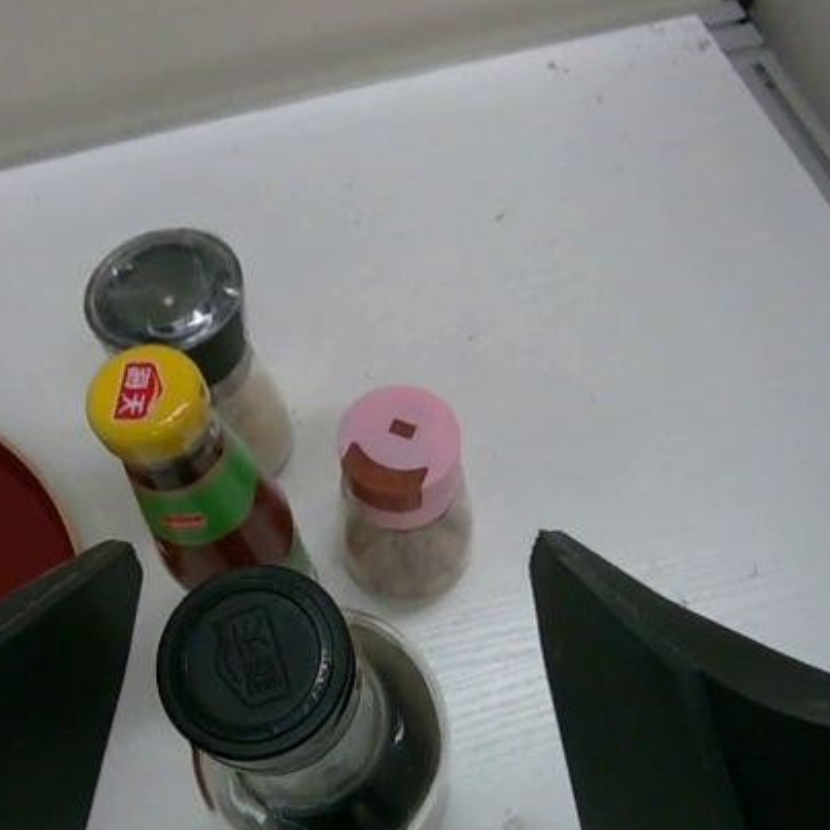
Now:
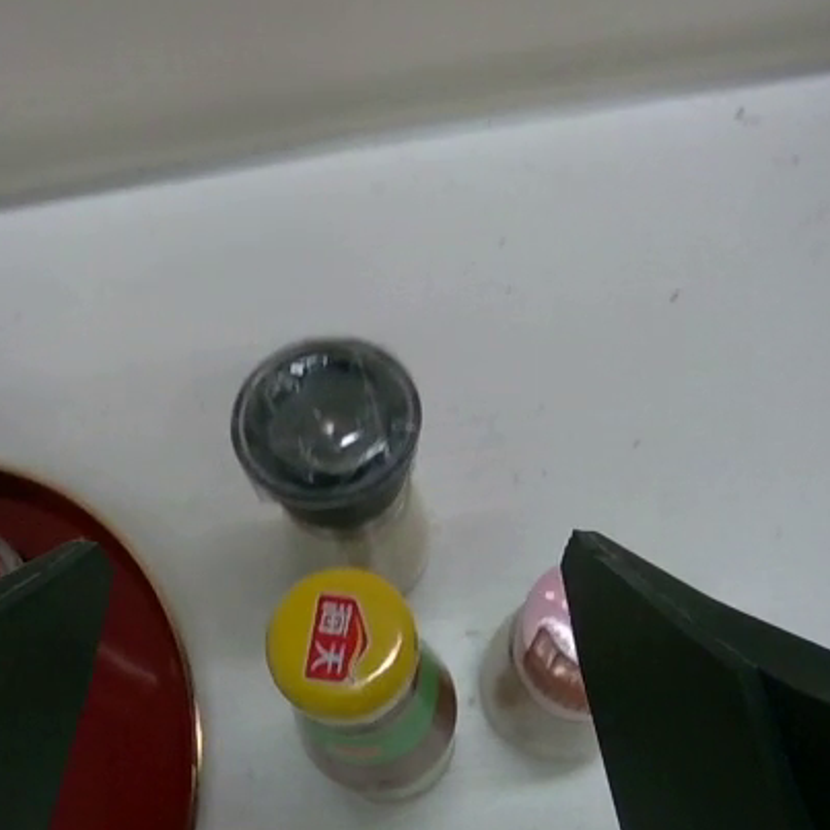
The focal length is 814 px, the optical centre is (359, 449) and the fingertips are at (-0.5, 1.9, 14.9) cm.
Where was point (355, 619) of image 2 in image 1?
[153, 375]
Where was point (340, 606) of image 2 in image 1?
[142, 369]
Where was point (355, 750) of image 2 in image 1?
[183, 520]
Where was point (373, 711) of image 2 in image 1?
[175, 448]
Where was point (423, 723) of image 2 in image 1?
[243, 504]
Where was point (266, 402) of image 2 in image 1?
[112, 280]
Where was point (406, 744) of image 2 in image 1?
[232, 520]
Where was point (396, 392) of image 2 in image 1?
[220, 262]
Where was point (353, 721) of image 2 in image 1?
[159, 458]
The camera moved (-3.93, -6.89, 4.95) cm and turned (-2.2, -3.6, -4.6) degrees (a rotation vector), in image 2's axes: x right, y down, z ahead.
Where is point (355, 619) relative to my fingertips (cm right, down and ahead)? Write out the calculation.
Same point in image 1: (153, 375)
Lens distortion: small
Corrected for the turn = (153, 375) rotated by (2.2, 3.6, 4.6) degrees = (214, 330)
Disparity in y = 330 - 619 = -289 px
Pixels from centre = 330 - 449 = -119 px
Depth = (focal length * move down - pixels from centre * move ahead) / disparity = (814 * (-6.89) - (-119) * 4.95) / (-289) = (-5608.46 - (-589.05)) / (-289) = -5019.41 / (-289) = 17.4 cm
Right of the camera = (x - centre x) * depth / focal length = (355 - 359) * 17.4 / 814 = -0.1 cm
Down from the camera = (y - centre y) * depth / focal length = (619 - 449) * 17.4 / 814 = 3.6 cm
Offset = (right, down, depth) - fingertips = (-0.1, 3.6, 17.4) - (-0.5, 1.9, 14.9) = (0.4, 1.7, 2.5) cm
Would the fingertips close on that exact spot? no
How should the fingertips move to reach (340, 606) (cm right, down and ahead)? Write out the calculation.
Same point in image 1: (142, 369)
Lens distortion: small
Corrected for the turn = (142, 369) rotated by (2.2, 3.6, 4.6) degrees = (203, 324)
Disparity in y = 324 - 606 = -282 px
Pixels from centre = 324 - 449 = -125 px
Depth = (focal length * move down - pixels from centre * move ahead) / disparity = (814 * (-6.89) - (-125) * 4.95) / (-282) = (-5608.46 - (-618.75)) / (-282) = -4989.71 / (-282) = 17.7 cm
Right of the camera = (x - centre x) * depth / focal length = (340 - 359) * 17.7 / 814 = -0.4 cm
Down from the camera = (y - centre y) * depth / focal length = (606 - 449) * 17.7 / 814 = 3.4 cm
Offset = (right, down, depth) - fingertips = (-0.4, 3.4, 17.7) - (-0.5, 1.9, 14.9) = (0.1, 1.5, 2.8) cm
Would the fingertips close on that exact spot? no
